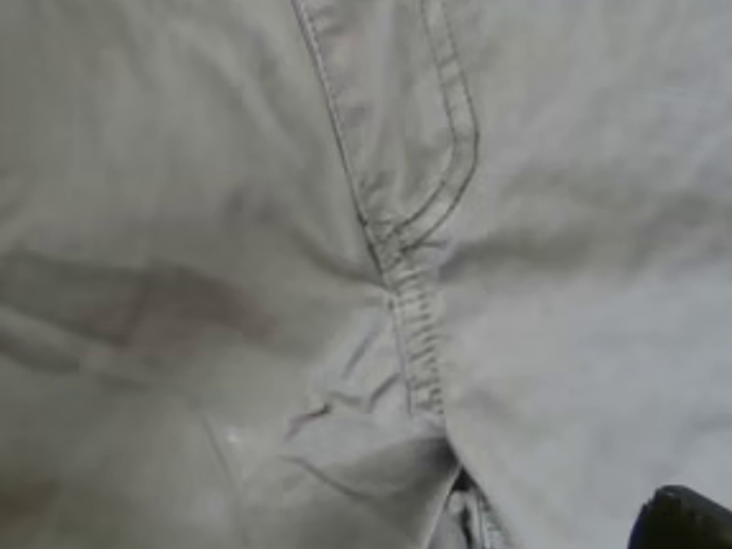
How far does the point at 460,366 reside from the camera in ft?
0.946

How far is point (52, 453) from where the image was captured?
0.834 feet

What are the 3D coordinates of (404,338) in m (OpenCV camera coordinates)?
(0.011, 0.021, 0.280)

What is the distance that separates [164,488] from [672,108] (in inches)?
8.23

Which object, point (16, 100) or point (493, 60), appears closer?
point (16, 100)

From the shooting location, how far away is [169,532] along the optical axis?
0.271 metres

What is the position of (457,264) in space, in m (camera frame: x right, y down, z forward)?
(0.029, -0.004, 0.279)

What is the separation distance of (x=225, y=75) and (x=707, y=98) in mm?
162

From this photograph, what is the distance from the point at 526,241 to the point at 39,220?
0.515 ft

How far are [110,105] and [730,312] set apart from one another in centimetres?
22.6

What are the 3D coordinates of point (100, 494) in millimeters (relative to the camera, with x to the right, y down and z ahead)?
(-86, 71, 262)

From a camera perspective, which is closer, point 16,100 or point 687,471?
point 16,100

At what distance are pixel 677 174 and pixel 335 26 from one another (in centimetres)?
12.8

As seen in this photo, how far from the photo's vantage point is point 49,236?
0.239 metres

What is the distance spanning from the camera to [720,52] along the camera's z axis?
0.289 m

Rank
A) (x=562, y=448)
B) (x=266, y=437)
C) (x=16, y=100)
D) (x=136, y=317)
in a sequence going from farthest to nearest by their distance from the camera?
(x=562, y=448) > (x=266, y=437) > (x=136, y=317) > (x=16, y=100)

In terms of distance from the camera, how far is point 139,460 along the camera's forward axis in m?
0.263

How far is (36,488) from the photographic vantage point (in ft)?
0.837

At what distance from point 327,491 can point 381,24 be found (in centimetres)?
15.4

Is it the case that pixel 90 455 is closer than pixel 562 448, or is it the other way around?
pixel 90 455

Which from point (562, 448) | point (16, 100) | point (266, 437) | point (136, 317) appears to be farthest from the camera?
point (562, 448)

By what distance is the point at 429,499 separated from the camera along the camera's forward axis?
11.62 inches

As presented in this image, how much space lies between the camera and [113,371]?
0.254 m
